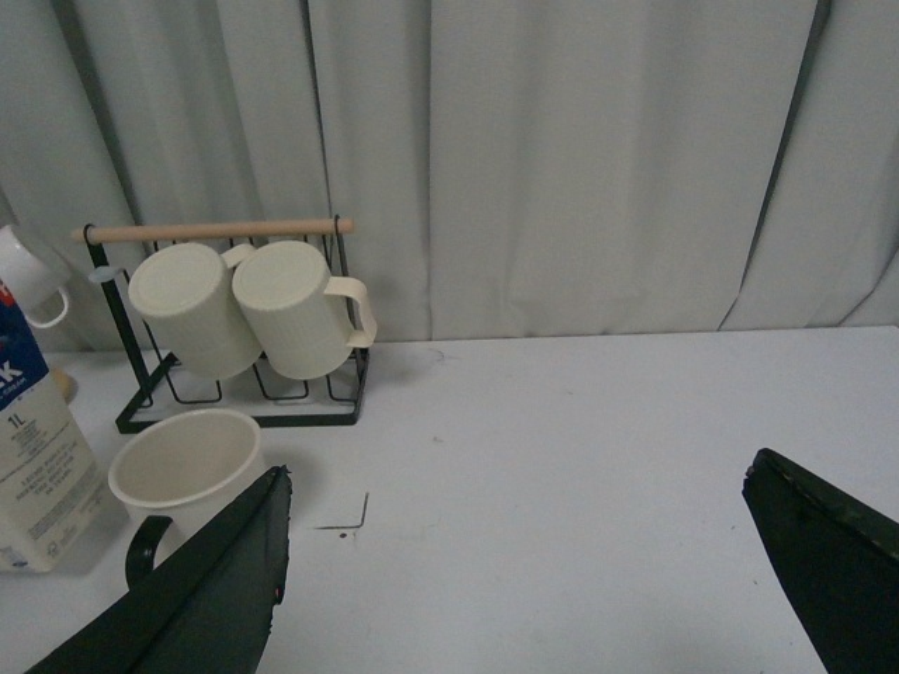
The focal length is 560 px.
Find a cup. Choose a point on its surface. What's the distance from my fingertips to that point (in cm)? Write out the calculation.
Where the fingertips would meet: pixel (494, 469), depth ≈ 10.0 cm
Cup: pixel (184, 462), depth ≈ 40.4 cm
Ahead = object depth - fingertip depth = 40.4 - 10.0 = 30.4 cm
Right of the fingertips ≈ -20.1 cm
Down from the fingertips ≈ 6.4 cm
Total distance = √(ahead² + right² + down²) = √(30.4² + (-20.1)² + 6.4²) = 37.0 cm
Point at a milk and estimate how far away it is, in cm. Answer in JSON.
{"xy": [35, 451], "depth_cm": 33.5}
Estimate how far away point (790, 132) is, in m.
0.51
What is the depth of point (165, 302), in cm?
42.4
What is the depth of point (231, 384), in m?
0.57
